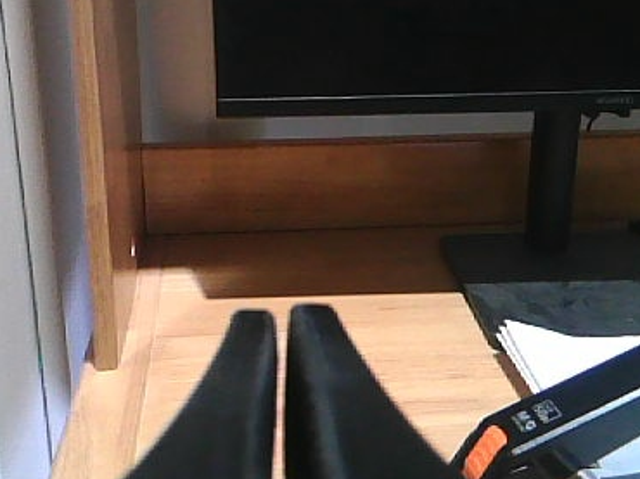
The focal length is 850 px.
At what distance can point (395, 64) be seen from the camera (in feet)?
1.877

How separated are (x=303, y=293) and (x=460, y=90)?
0.638 feet

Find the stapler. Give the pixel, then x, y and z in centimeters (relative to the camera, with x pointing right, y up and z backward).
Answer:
(599,407), at (13.1, -7.8, -42.4)

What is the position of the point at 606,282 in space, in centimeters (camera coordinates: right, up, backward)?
(21.1, -3.1, -65.5)

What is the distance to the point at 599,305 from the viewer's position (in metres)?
0.624

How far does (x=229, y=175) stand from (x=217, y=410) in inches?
26.25

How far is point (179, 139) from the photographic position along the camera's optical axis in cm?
75.2

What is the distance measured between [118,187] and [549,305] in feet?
1.026

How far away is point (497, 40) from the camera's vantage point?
1.873 ft

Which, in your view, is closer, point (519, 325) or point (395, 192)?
point (519, 325)

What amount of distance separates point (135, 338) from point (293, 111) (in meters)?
0.194

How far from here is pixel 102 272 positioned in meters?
0.528

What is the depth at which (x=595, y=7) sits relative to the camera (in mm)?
565

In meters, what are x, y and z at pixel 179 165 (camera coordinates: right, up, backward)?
(-0.123, 0.065, -0.742)

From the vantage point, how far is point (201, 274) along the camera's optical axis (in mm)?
693

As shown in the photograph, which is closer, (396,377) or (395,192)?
(396,377)

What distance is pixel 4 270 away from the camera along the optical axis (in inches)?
22.52

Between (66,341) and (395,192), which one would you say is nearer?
(66,341)
